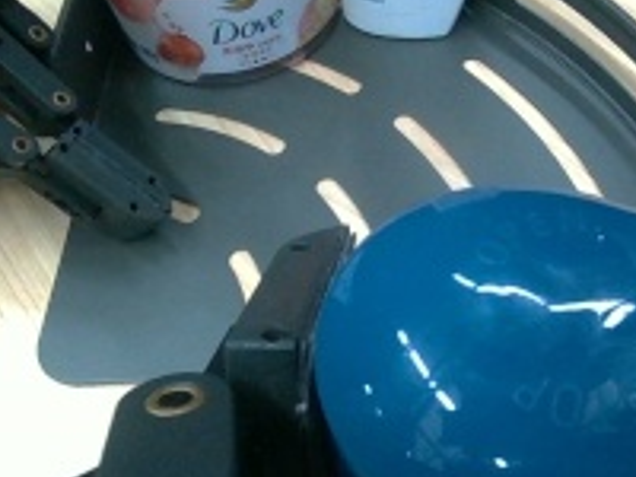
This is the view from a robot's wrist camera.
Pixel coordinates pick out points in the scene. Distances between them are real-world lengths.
<question>The spot at (14, 294) to the spot at (434, 414), how far? A rough figure will do.</question>
<answer>Around 0.22 m</answer>
<question>How far off is the spot at (434, 472) from whoever took this picture? A rough figure will do.</question>
<answer>Around 0.06 m</answer>
<question>what is distance of the spot at (119, 389) to the camera
A rough figure will do.</question>
<answer>Around 0.22 m</answer>
<question>Please report the distance between the lens and the spot at (52, 380). A rough figure will do.</question>
<answer>Around 0.23 m</answer>
